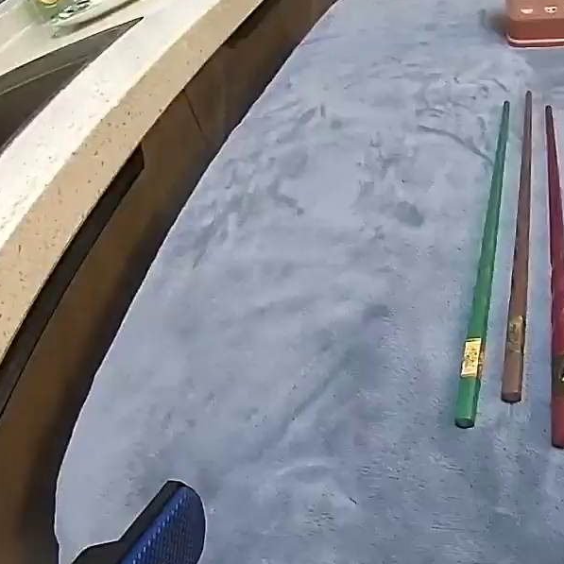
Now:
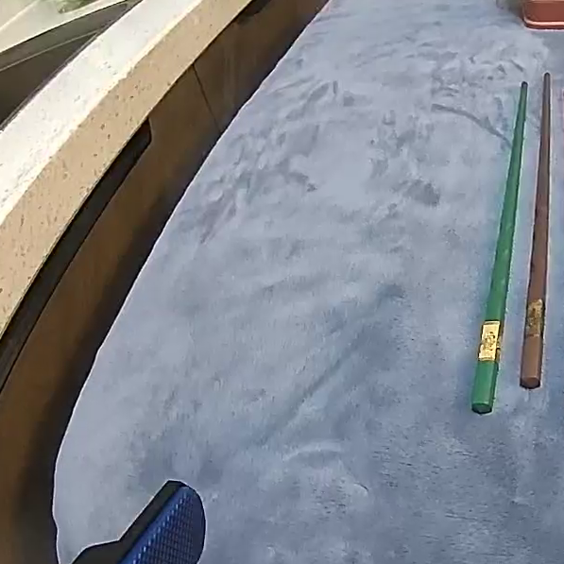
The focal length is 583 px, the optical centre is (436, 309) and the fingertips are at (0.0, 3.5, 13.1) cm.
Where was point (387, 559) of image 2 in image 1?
out of view
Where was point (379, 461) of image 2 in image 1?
[368, 475]
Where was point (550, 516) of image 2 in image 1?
[533, 525]
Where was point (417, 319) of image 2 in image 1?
[403, 338]
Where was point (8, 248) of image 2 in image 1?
[8, 274]
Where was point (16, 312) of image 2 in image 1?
[16, 336]
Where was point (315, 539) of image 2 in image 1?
[307, 551]
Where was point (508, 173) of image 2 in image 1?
[490, 192]
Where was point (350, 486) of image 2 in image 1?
[340, 499]
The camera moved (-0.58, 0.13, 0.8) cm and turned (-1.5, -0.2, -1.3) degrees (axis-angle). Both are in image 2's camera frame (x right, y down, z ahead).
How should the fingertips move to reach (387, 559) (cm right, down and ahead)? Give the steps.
Match in image 1: out of view, so can't triangulate
Depth ≈ 18.5 cm
Right of the camera ≈ -1.6 cm
Down from the camera ≈ 8.5 cm
From the fingertips = (right, down, depth) - fingertips = (-1.6, 8.5, 18.5) - (0.0, 3.5, 13.1) = (-1.6, 5.0, 5.4) cm
Would closing now pinch that exact spot? no
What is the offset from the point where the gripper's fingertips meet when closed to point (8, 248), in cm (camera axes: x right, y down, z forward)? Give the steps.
Match in image 1: (8, 274)
Lens distortion: too large to triangulate
Depth ≈ 25.2 cm
Right of the camera ≈ -23.1 cm
Down from the camera ≈ -3.3 cm
From the fingertips = (right, down, depth) - fingertips = (-23.1, -3.3, 25.2) - (0.0, 3.5, 13.1) = (-23.1, -6.8, 12.1) cm
Would closing now pinch that exact spot? no
